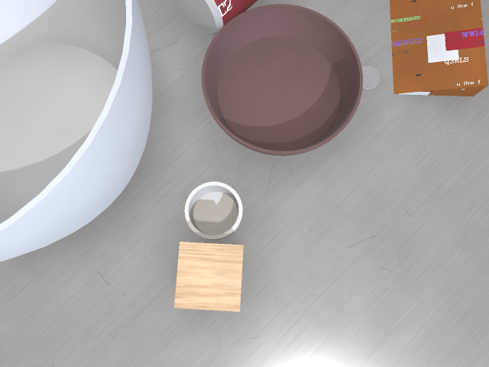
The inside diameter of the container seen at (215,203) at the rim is 1.6 inches.
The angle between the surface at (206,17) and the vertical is 0°.
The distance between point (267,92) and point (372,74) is 4.0 inches.
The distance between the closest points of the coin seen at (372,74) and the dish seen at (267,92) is 0.6 inches.
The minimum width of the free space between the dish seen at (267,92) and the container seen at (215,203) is 1.4 inches.
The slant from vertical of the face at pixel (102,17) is 16°.
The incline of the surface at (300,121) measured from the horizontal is 0°.
